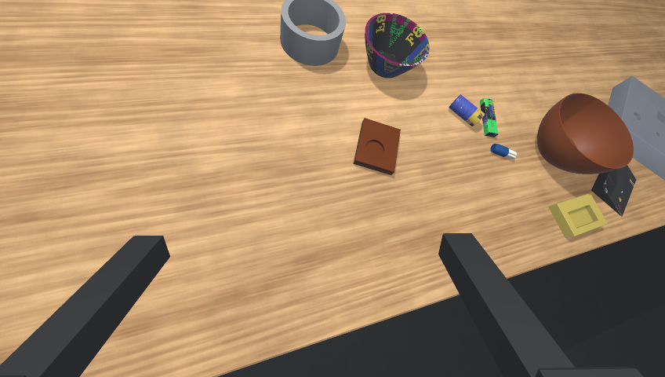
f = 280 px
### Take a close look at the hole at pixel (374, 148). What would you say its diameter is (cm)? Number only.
2.9

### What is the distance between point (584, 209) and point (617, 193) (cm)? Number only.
8.8

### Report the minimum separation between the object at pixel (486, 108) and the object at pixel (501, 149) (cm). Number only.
1.8

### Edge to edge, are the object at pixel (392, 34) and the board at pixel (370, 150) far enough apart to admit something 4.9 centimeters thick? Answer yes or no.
yes

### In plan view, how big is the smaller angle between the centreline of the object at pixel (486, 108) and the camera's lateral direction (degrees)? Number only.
86

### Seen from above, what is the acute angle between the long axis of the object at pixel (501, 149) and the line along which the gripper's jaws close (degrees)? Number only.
17

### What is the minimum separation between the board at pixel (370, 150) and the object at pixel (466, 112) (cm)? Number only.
10.8

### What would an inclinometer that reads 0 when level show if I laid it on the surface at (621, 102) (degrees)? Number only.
89

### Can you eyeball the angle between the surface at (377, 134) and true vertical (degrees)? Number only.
90

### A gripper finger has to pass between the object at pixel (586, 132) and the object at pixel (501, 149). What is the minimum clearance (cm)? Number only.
4.2

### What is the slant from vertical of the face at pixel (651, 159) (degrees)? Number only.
0

